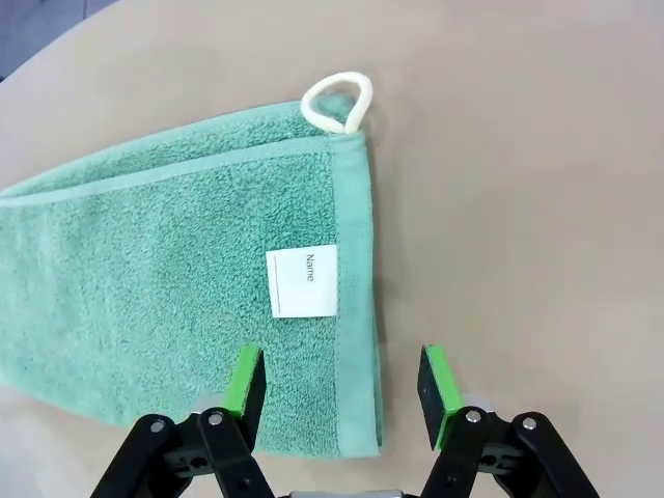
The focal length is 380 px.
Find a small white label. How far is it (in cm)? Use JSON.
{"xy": [303, 272], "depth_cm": 17.7}
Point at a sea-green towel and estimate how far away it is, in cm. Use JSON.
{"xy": [135, 295], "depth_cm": 20.4}
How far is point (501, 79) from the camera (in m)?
0.146
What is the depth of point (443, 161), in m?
0.159
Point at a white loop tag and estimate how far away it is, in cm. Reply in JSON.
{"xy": [322, 121], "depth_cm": 15.9}
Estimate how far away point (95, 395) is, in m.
0.227
